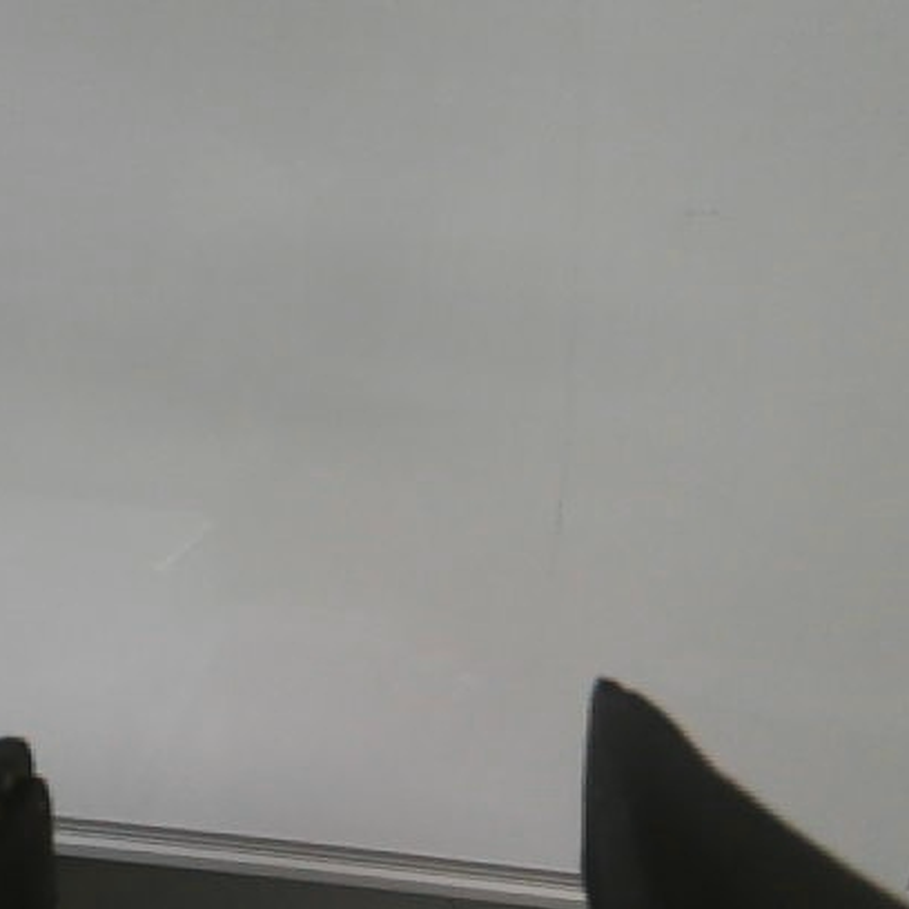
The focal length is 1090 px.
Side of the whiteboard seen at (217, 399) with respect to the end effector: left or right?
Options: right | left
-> left
